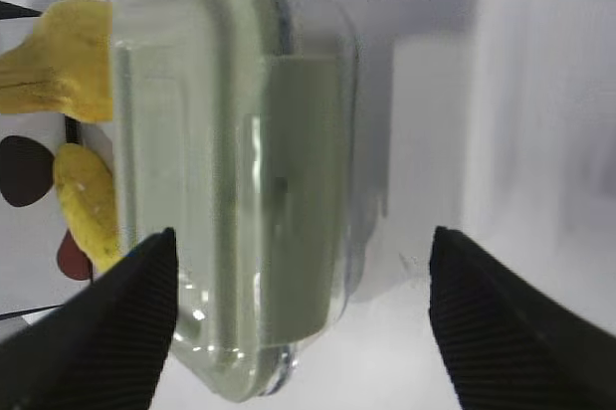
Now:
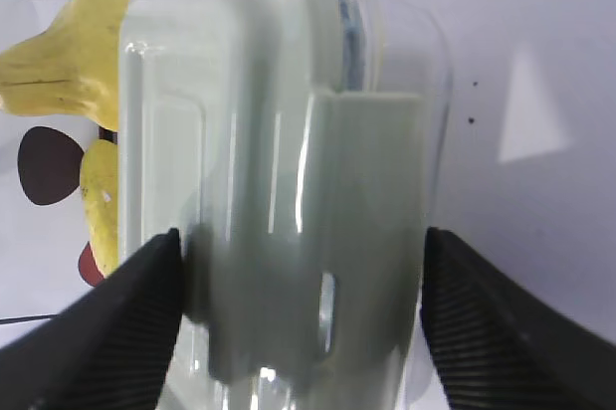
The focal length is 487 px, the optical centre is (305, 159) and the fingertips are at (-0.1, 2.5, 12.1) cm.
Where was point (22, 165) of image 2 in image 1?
out of view
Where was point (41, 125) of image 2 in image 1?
[14, 134]
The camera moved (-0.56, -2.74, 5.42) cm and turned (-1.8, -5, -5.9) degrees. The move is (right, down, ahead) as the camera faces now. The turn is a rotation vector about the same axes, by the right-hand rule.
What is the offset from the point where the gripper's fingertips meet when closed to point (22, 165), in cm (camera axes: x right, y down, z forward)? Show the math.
Match in image 1: out of view, so can't triangulate
Estimated depth ≈ 31.1 cm
Right of the camera ≈ -17.9 cm
Down from the camera ≈ 0.4 cm
Offset = (right, down, depth) − fingertips = (-17.9, 0.4, 31.1) − (-0.1, 2.5, 12.1) = (-17.8, -2.1, 19.0) cm
If I closed now, would that point be between the fingertips? no
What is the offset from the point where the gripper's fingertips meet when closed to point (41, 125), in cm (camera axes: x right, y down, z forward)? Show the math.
Match in image 1: (14, 134)
Lens distortion: small
Corrected for the turn = (14, 134) rotated by (1.8, 5, 5.9) degrees = (73, 94)
Parallax in x = 73 − 41 = 32 px
Pixels from centre = 73 − 305 = -232 px
Depth = (focal length × move right − pixels from centre × move ahead) ÷ parallax = (487 × (-0.56) − (-232) × 5.42) ÷ 32 = (-272.72 − (-1257.44)) ÷ 32 = 984.72 ÷ 32 = 30.8 cm
Right of the camera ≈ -16.5 cm
Down from the camera ≈ -2.1 cm
Offset = (right, down, depth) − fingertips = (-16.5, -2.1, 30.8) − (-0.1, 2.5, 12.1) = (-16.4, -4.6, 18.7) cm
If I closed now, would that point be between the fingertips? no
